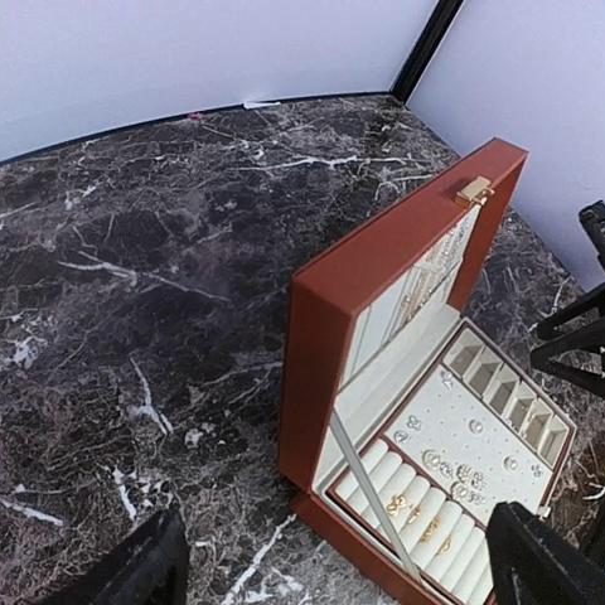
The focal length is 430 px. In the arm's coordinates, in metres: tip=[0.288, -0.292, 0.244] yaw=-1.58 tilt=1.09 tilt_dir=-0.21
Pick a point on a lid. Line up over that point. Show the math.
Lid: pixel (335, 289)
Spot straight below the gripper: (221, 560)
Offset right in the image ≈ 0.006 m
Offset up in the image ≈ 0.086 m
Image right, in the arm's axes = (cos(yaw), sin(yaw)) = (cos(-1.58), sin(-1.58)) = (-0.009, -1.000)
Image up, in the arm's axes = (-sin(yaw), cos(yaw)) = (1.000, -0.009)
Move = offset right · image right + offset up · image up = 0.006 · (-0.009, -1.000) + 0.086 · (1.000, -0.009) = (0.086, -0.007) m
Target = tip + move = (0.288, -0.292) + (0.086, -0.007) = (0.374, -0.299) m
Length of the move = √(0.086² + (-0.007)²) = 0.086 m
Lined up before moving (within 0.02 m)? 0.086 ≥ 0.02, so no
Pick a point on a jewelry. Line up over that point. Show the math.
Jewelry: pixel (397, 503)
Spot straight below the gripper: (221, 560)
Offset right in the image ≈ 0.110 m
Offset up in the image ≈ 0.041 m
Image right, in the arm's axes = (cos(yaw), sin(yaw)) = (cos(-1.58), sin(-1.58)) = (-0.009, -1.000)
Image up, in the arm's axes = (-sin(yaw), cos(yaw)) = (1.000, -0.009)
Move = offset right · image right + offset up · image up = 0.110 · (-0.009, -1.000) + 0.041 · (1.000, -0.009) = (0.040, -0.110) m
Target = tip + move = (0.288, -0.292) + (0.040, -0.110) = (0.328, -0.402) m
Length of the move = √(0.040² + (-0.110)²) = 0.117 m
Lined up before moving (within 0.02 m)? 0.117 ≥ 0.02, so no
